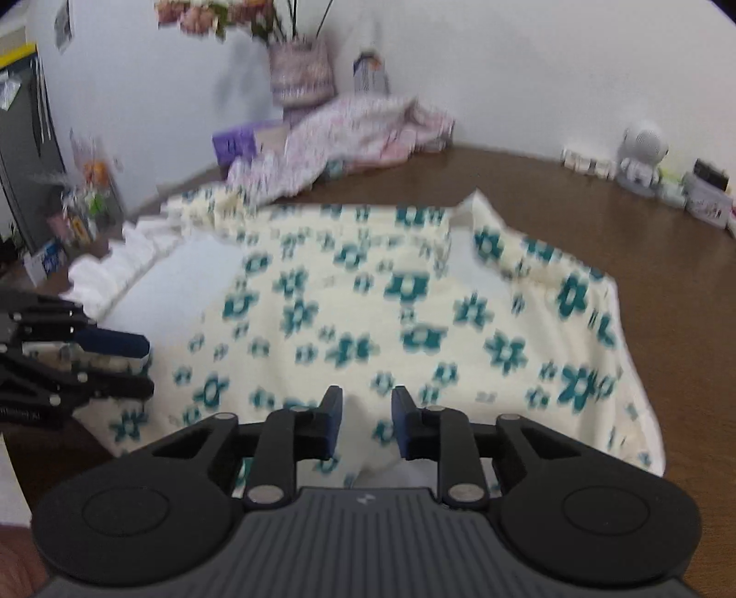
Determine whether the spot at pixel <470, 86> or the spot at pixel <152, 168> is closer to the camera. the spot at pixel <470, 86>
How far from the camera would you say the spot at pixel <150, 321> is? 10.2 in
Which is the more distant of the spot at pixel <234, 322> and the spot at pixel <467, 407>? the spot at pixel <234, 322>
